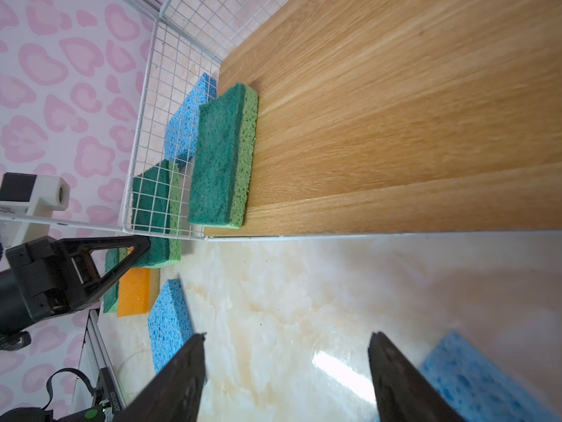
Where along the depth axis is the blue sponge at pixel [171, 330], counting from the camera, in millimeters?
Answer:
262 millimeters.
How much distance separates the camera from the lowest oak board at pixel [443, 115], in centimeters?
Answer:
11.1 centimeters.
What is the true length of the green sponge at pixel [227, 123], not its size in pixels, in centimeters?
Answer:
11.5 centimeters.
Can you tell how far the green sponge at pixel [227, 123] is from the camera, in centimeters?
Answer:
20.5 centimeters.
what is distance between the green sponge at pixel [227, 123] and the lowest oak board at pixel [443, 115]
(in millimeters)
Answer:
158 millimeters.
